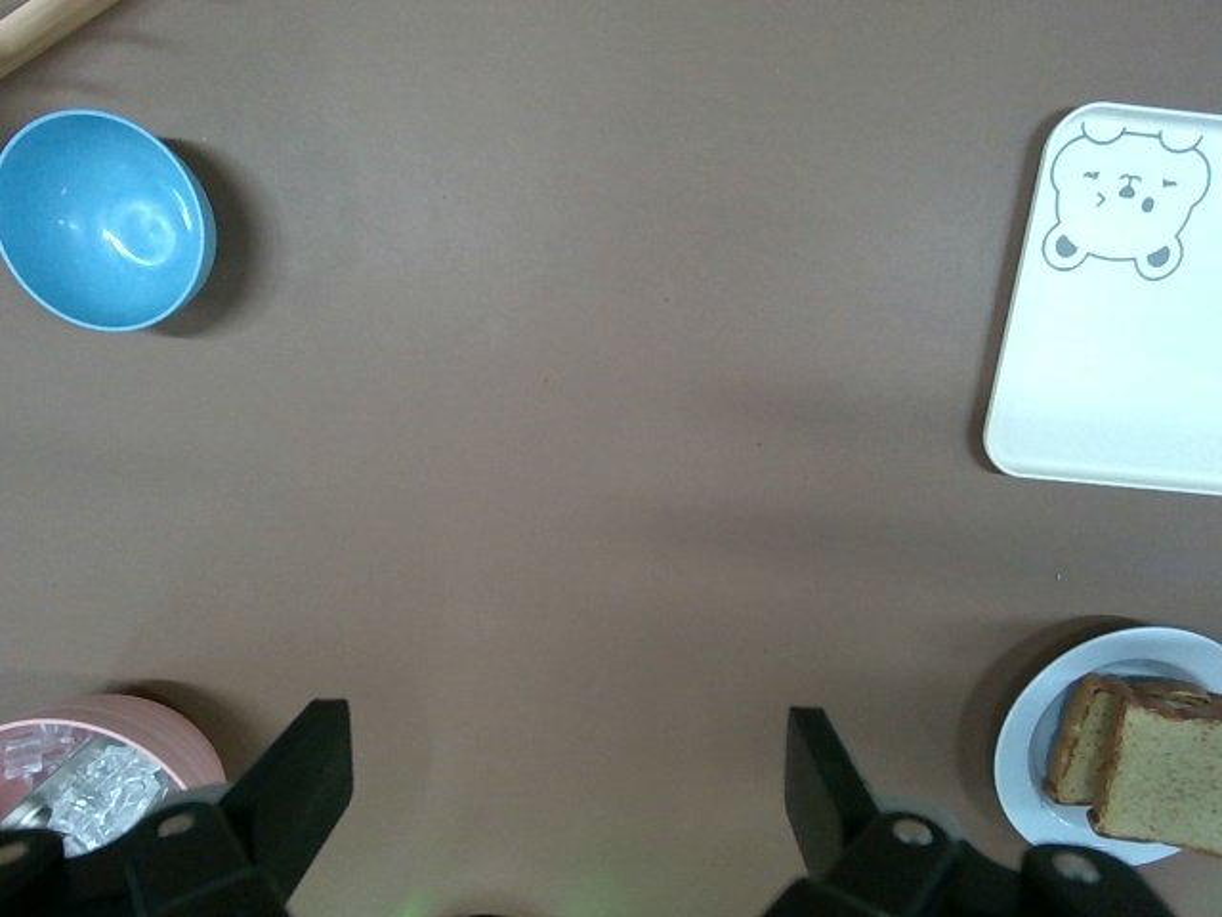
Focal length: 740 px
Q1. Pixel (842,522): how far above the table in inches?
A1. roughly 0.0 in

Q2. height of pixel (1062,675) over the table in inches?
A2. roughly 1.2 in

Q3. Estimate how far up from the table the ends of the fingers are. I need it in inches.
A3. roughly 15.9 in

